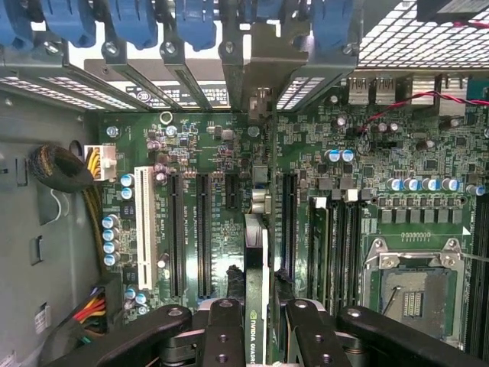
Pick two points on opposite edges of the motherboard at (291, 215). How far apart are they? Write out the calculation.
Physical size ≈ 27.4 cm
Endpoints: (103, 204), (473, 227)
Size in the image = √((473 - 103)² + (227 - 204)²) = 371 px
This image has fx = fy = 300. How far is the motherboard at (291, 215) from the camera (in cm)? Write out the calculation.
Distance = focal length × physical size / size in the image = 300 × 27.4 / 371 = 22.2 cm
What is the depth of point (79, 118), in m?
0.200
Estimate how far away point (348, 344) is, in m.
0.093
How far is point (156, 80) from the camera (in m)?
0.132
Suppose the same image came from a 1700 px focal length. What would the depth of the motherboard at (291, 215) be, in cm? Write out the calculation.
Distance = focal length × physical size / size in the image = 1700 × 27.4 / 371 = 125.6 cm
